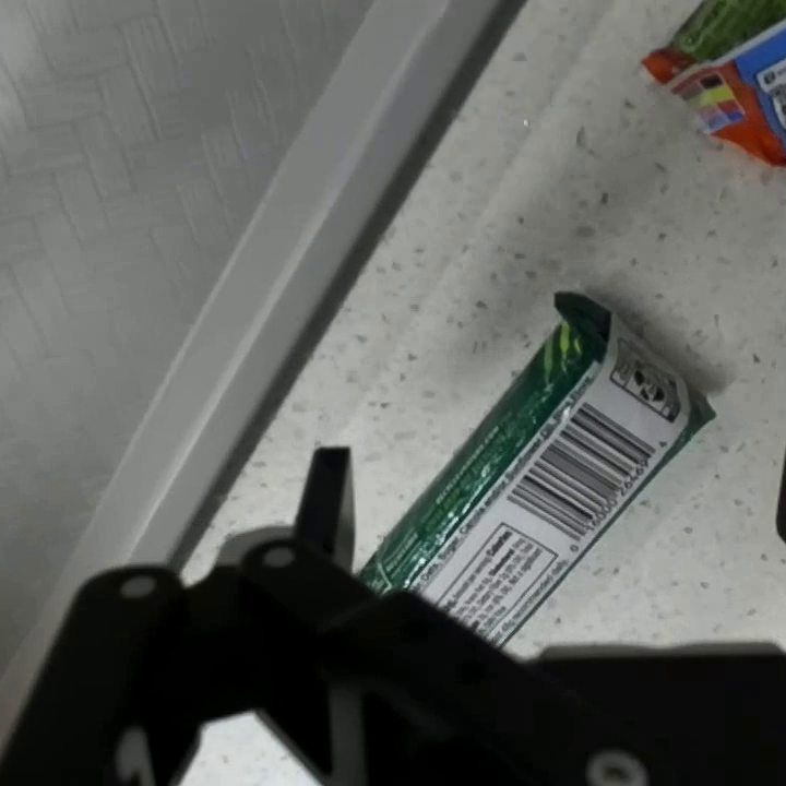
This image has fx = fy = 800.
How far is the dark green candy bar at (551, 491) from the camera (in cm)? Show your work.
Real span ≈ 4.3 cm
Edges: (472, 435), (606, 530)
Apparent span = √((606 − 472)² + (530 − 435)²) = 164 px
Distance from the camera = focal length × real span ÷ apparent span = 800 × 4.3 ÷ 164 = 21.0 cm
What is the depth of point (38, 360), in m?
0.190
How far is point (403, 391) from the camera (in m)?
0.209
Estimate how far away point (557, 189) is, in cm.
19.3
